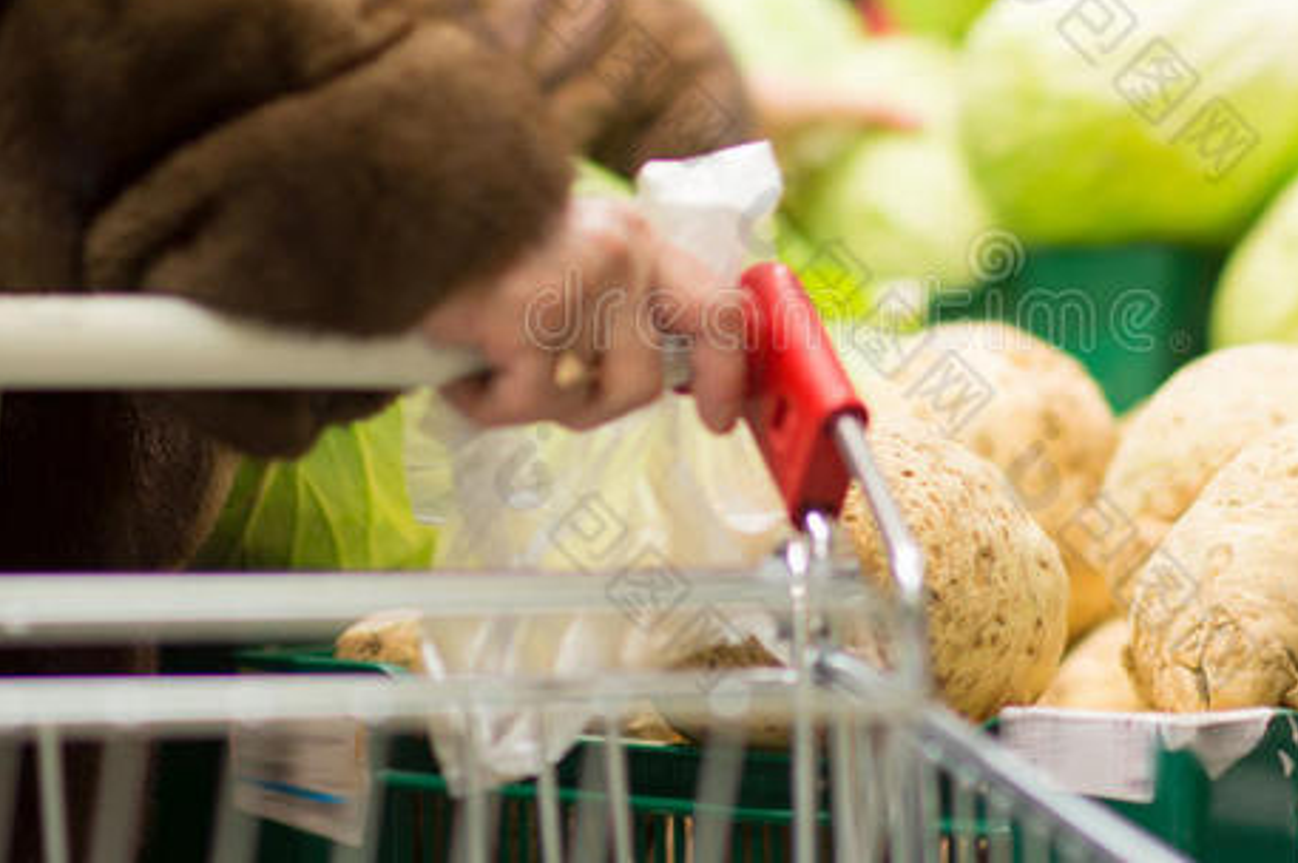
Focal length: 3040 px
- Estimate how far from the lens the white plastic bag is.
- Roughly 1.36 meters.
